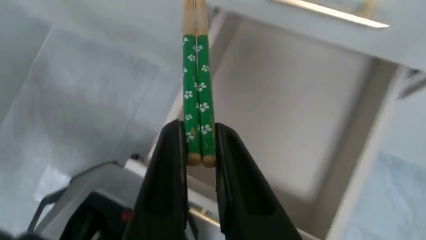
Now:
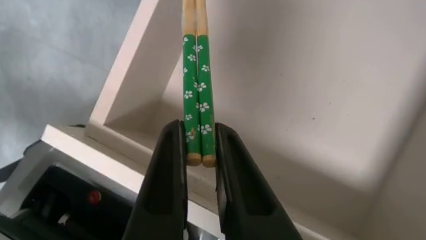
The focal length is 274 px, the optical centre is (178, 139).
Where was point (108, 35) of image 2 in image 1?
[129, 92]
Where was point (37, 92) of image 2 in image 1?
[69, 136]
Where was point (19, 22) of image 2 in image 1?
[57, 81]
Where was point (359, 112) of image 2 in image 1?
[303, 151]
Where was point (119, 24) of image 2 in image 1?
[137, 84]
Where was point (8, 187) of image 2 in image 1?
[54, 212]
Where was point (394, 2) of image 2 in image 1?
[318, 86]
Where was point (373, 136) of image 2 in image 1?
[312, 166]
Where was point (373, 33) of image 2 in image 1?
[308, 104]
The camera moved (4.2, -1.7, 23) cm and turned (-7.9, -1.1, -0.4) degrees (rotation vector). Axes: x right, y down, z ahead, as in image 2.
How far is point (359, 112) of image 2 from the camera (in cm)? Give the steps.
Same point in image 1: (303, 151)
Lens distortion: small
Corrected for the turn = (303, 151) rotated by (7.9, 1.1, 0.4) degrees = (310, 114)
Parallax in x = 310 - 359 = -49 px
Pixels from centre = 310 - 178 = 132 px
Depth = (focal length * move right - pixels from centre * move ahead) / parallax = (274 * 4.2 - 132 * 23) / (-49) = (1150.8 - 3036) / (-49) = -1885.2 / (-49) = 38.5 cm
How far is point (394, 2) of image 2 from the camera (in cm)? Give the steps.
Same point in image 1: (318, 86)
Lens distortion: small
Corrected for the turn = (318, 86) rotated by (7.9, 1.1, 0.4) degrees = (331, 46)
Parallax in x = 331 - 394 = -63 px
Pixels from centre = 331 - 178 = 153 px
Depth = (focal length * move right - pixels from centre * move ahead) / parallax = (274 * 4.2 - 153 * 23) / (-63) = (1150.8 - 3519) / (-63) = -2368.2 / (-63) = 37.6 cm
